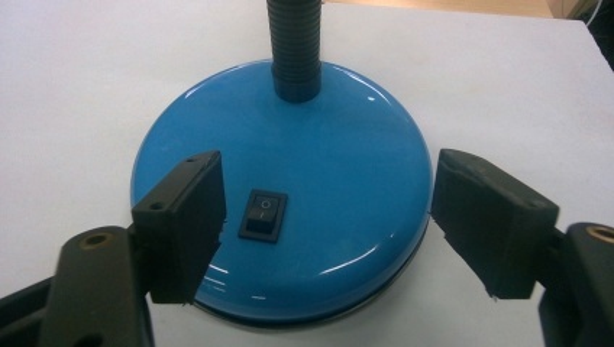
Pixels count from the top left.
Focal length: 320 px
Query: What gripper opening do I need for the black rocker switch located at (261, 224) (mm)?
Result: Just about 14 mm.
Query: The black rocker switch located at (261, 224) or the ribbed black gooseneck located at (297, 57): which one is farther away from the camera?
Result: The ribbed black gooseneck, I'd say.
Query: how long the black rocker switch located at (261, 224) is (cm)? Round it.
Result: It's about 2 cm long.
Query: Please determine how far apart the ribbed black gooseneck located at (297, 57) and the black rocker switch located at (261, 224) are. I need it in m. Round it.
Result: Best guess: 0.08 m.
